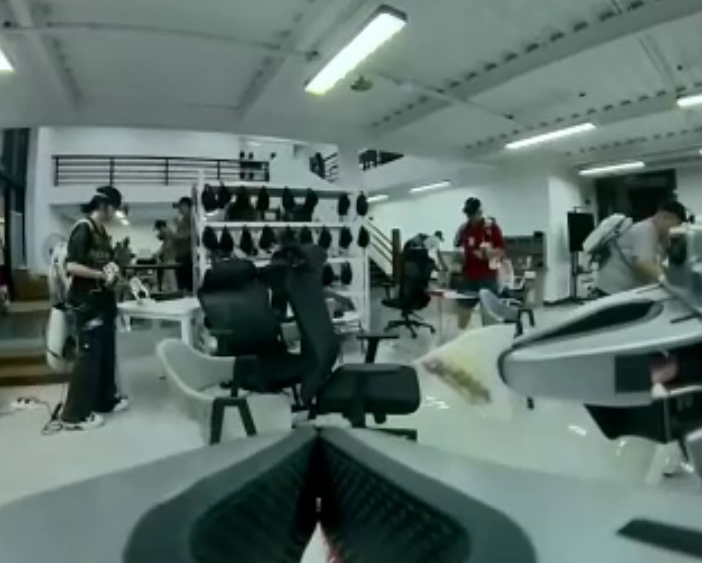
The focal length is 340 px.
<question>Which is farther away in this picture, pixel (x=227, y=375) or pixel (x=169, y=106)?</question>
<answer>pixel (x=169, y=106)</answer>
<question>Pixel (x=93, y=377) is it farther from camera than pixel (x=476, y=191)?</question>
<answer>no</answer>
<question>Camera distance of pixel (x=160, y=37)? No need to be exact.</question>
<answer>~1.9 metres</answer>
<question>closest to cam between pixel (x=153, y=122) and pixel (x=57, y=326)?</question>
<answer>pixel (x=57, y=326)</answer>
